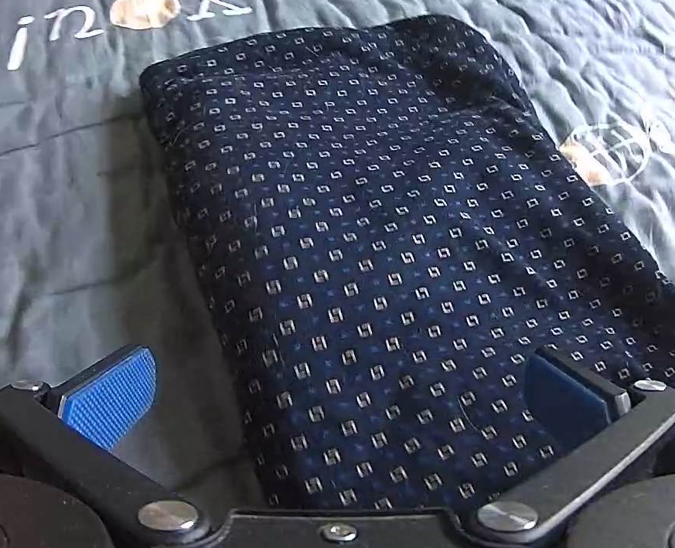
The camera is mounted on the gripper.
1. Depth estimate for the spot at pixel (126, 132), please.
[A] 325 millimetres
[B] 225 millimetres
[A] 325 millimetres
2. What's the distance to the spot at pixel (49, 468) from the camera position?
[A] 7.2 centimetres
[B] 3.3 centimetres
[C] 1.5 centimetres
[A] 7.2 centimetres
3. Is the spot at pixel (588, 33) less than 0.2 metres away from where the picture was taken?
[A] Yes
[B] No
[B] No
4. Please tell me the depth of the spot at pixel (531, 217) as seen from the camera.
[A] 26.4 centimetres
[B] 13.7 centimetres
[A] 26.4 centimetres
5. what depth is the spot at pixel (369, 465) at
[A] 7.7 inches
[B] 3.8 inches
[A] 7.7 inches
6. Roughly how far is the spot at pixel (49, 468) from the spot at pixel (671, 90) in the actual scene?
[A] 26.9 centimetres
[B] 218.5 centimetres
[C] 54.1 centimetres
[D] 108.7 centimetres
[C] 54.1 centimetres
